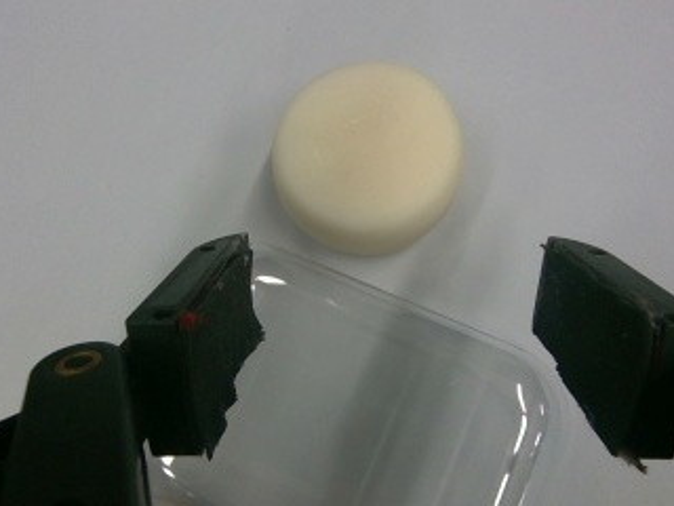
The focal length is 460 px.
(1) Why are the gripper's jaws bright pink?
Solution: The gripper's jaws aren't bright pink; they are a very dark, nearly black colour.
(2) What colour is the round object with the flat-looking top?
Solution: The round object is cream.
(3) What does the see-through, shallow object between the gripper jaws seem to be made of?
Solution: It seems to be made of plastic.
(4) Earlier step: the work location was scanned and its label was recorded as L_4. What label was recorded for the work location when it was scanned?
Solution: L_4
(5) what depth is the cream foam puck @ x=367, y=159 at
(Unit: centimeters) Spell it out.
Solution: Fifteen centimetres
